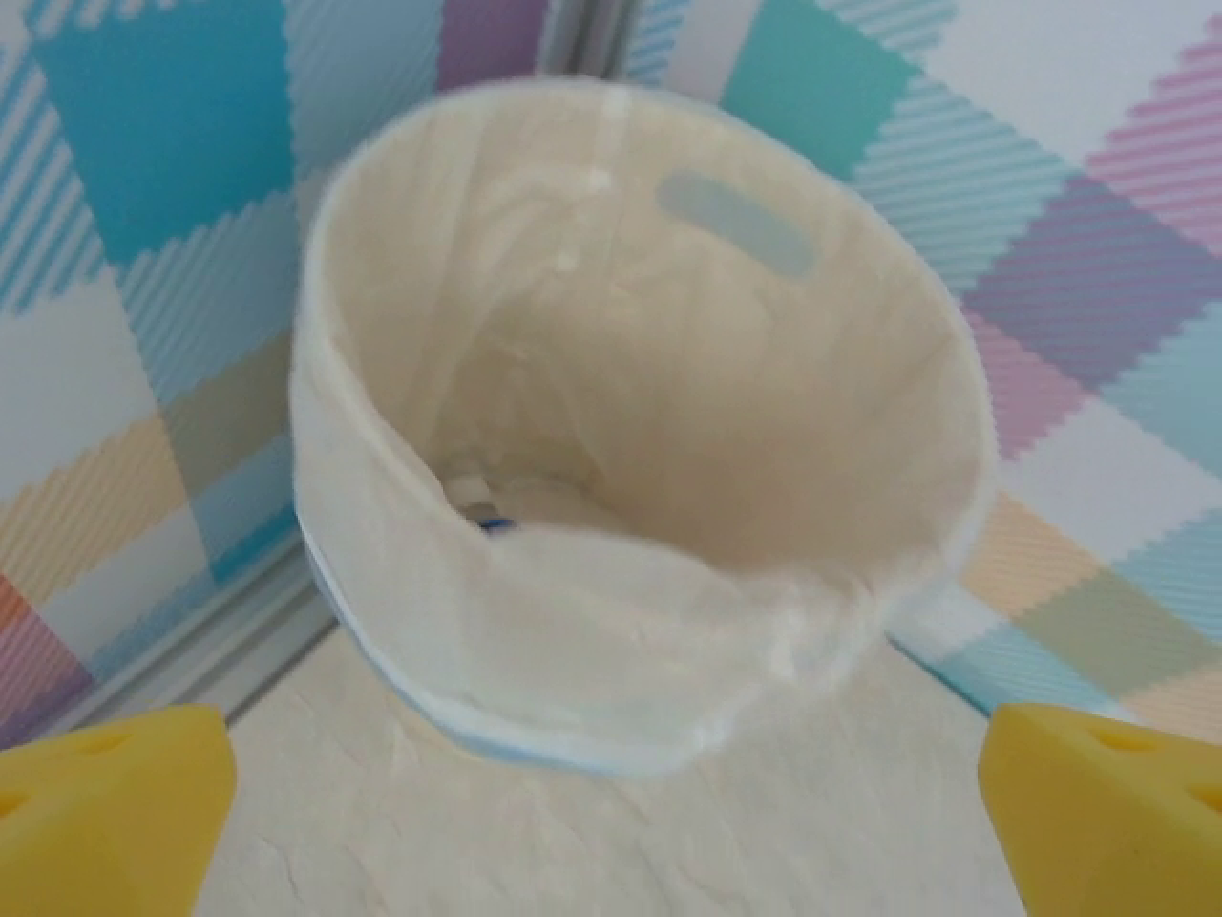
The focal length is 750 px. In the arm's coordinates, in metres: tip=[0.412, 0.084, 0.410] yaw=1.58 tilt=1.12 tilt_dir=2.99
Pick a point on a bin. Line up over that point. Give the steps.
Bin: pixel (629, 631)
Going straight down, the gripper lands: below the picture
Offset right in the picture: about 0.035 m
Offset up in the picture: about 0.056 m
Picture right, in the arm's axes = (cos(yaw), sin(yaw)) = (cos(1.58), sin(1.58)) = (-0.009, 1.000)
Picture up, in the arm's axes = (-sin(yaw), cos(yaw)) = (-1.000, -0.009)
Move = offset right * picture right + offset up * picture up = 0.035 * (-0.009, 1.000) + 0.056 * (-1.000, -0.009) = (-0.056, 0.034) m
New position = tip + move = (0.412, 0.084) + (-0.056, 0.034) = (0.356, 0.118) m
Length of the move = sqrt((-0.056)^2 + 0.034^2) = 0.066 m
Lined up to begin with (within 0.02 m)? 0.066 >= 0.02, so no
